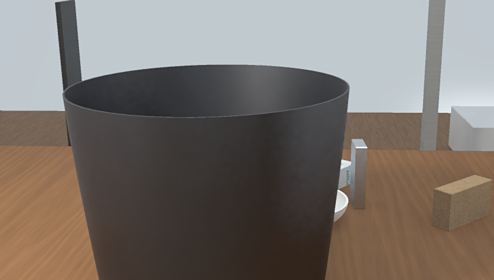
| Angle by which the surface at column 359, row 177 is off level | 90 deg |
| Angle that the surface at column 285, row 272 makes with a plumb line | 6 deg |
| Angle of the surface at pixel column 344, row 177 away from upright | 0 deg |
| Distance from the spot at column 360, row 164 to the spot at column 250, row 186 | 36.4 cm |
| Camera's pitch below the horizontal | 15 deg |
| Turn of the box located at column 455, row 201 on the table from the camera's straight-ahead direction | 53 deg |
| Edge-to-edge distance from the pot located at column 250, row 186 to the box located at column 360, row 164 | 15.4 cm |
